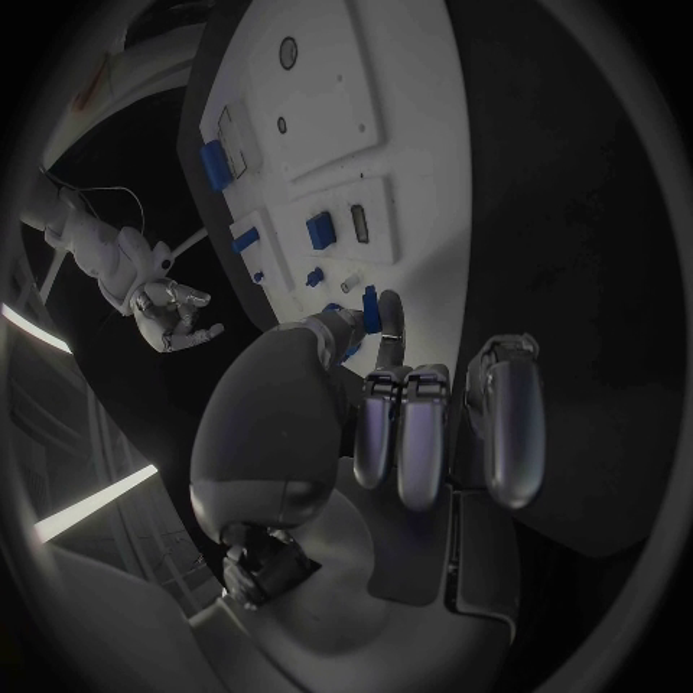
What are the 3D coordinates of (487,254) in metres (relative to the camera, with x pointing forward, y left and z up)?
(0.100, -0.088, 0.047)

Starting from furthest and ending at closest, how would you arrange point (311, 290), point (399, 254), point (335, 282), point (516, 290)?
point (311, 290) > point (335, 282) > point (399, 254) > point (516, 290)

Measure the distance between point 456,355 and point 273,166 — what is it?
0.773 feet

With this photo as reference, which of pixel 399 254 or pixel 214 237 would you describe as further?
pixel 214 237

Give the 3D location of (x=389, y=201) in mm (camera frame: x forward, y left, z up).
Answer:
(113, -26, 77)

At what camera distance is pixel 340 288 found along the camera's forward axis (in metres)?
0.210

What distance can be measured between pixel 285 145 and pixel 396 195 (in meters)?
0.108

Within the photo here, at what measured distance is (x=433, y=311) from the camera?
0.144 m

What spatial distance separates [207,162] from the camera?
0.604 ft

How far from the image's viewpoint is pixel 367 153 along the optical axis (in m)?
0.106

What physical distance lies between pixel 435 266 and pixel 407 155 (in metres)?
0.062

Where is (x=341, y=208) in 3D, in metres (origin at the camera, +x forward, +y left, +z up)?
(0.137, 0.006, 0.087)

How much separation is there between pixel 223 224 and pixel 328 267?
0.384m

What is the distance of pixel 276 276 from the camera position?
0.269 meters

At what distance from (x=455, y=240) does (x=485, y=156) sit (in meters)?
0.045

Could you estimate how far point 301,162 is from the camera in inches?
5.21

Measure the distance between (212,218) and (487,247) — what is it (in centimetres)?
60.1

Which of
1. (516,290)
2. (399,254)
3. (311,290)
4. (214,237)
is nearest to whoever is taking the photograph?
(516,290)

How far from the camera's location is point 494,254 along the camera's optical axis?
0.096m

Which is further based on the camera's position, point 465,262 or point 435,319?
point 435,319

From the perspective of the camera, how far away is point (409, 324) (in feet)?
0.557

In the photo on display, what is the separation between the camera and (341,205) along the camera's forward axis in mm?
135
